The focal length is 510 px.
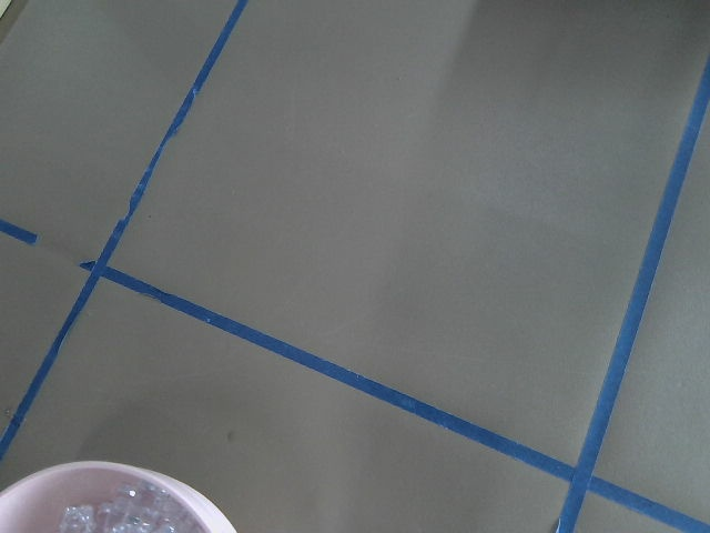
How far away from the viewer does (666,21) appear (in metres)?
0.308

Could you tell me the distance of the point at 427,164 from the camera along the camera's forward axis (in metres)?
0.319

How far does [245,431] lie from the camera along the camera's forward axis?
1.086 ft

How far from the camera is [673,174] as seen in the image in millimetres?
311

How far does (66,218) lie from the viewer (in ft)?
1.065

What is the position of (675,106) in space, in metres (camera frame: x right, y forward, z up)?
(0.193, 0.309, 0.096)

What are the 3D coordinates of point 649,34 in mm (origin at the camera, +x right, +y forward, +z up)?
(177, 309, 139)

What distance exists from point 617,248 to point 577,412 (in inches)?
4.13

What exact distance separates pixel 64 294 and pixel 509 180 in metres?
0.289

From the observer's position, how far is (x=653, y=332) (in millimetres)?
316

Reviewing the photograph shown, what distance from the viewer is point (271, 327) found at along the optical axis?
1.075ft

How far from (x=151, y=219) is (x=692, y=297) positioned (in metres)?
0.340

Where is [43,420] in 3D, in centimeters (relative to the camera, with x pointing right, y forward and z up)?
(-20.5, 33.6, -10.2)

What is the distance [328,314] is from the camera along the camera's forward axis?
326mm

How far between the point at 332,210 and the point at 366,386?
11.4 centimetres

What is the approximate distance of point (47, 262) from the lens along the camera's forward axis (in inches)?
12.77

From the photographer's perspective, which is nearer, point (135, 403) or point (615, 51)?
point (615, 51)

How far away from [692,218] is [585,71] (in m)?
0.111

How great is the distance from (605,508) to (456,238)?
19.1 cm

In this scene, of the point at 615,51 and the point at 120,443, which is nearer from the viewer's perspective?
the point at 615,51
